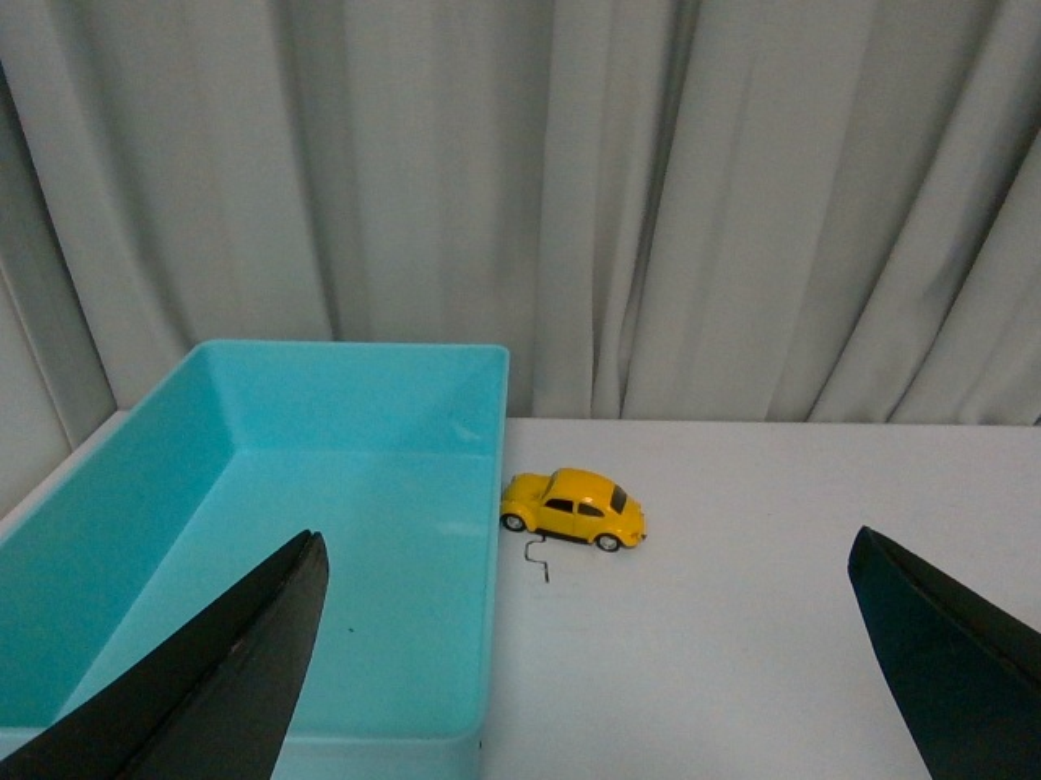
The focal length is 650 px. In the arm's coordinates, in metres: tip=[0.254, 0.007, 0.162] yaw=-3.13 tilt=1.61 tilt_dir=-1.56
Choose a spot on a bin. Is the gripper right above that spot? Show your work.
Bin: pixel (342, 350)
Where the gripper would land: below the image
Error right in the image ≈ -0.142 m
Error up in the image ≈ 0.388 m
Image right, in the arm's axes = (cos(yaw), sin(yaw)) = (cos(-3.13), sin(-3.13)) = (-1.000, -0.012)
Image up, in the arm's axes = (-sin(yaw), cos(yaw)) = (0.012, -1.000)
Move = error right × image right + error up × image up = -0.142 × (-1.000, -0.012) + 0.388 × (0.012, -1.000) = (0.147, -0.386) m
Goal = tip + move = (0.254, 0.007) + (0.147, -0.386) = (0.401, -0.379) m
Distance to move = √(0.147² + (-0.386)²) = 0.413 m
Lined up (within 0.02 m)? 0.413 ≥ 0.02, so no
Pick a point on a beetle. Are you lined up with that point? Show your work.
Beetle: pixel (574, 507)
Where the gripper would land: below the image
Error right in the image ≈ 0.038 m
Error up in the image ≈ 0.291 m
Image right, in the arm's axes = (cos(yaw), sin(yaw)) = (cos(-3.13), sin(-3.13)) = (-1.000, -0.012)
Image up, in the arm's axes = (-sin(yaw), cos(yaw)) = (0.012, -1.000)
Move = error right × image right + error up × image up = 0.038 × (-1.000, -0.012) + 0.291 × (0.012, -1.000) = (-0.035, -0.291) m
Goal = tip + move = (0.254, 0.007) + (-0.035, -0.291) = (0.219, -0.284) m
Distance to move = √((-0.035)² + (-0.291)²) = 0.293 m
Lined up (within 0.02 m)? 0.293 ≥ 0.02, so no
